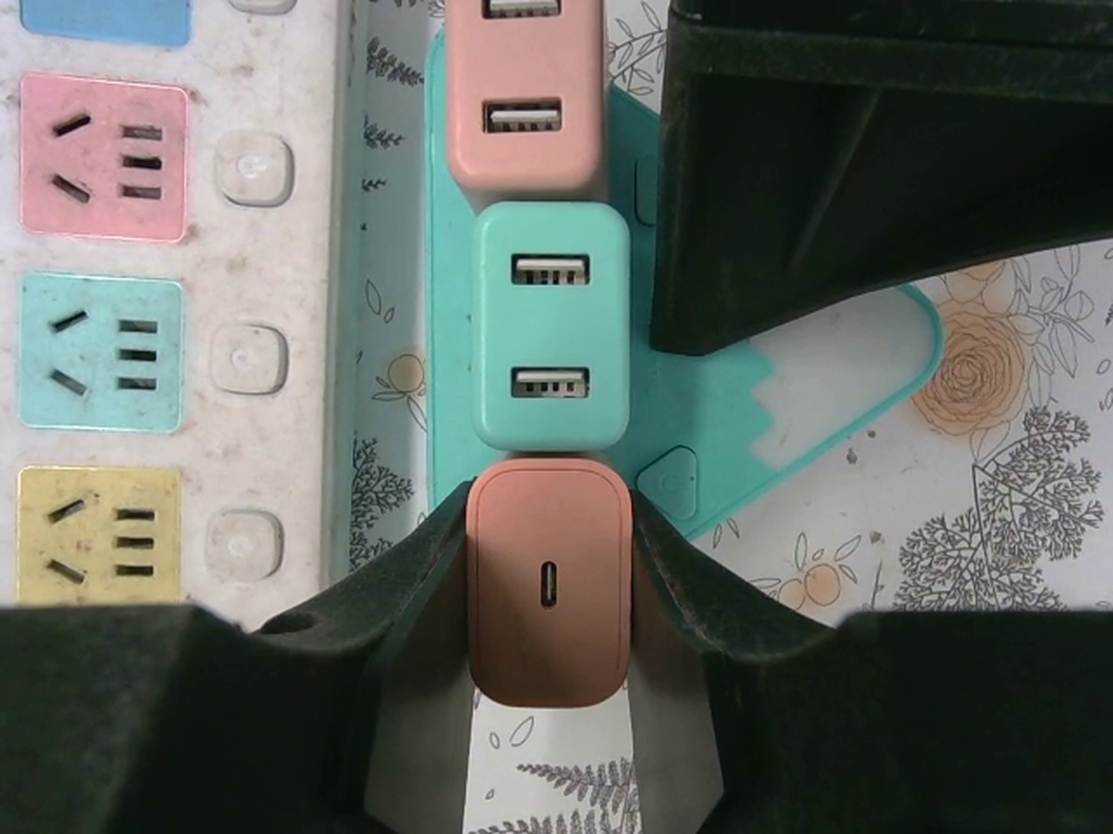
Suppose a toy car drives from the teal socket block at (101, 339) straight to the photo's right side. Does it have to cross the middle of the photo?
Yes.
Claim one: the teal socket block at (101, 339) sits left of the teal power strip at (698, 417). Claim two: the teal socket block at (101, 339) sits right of the teal power strip. Which claim is true, the second claim or the first claim?
The first claim.
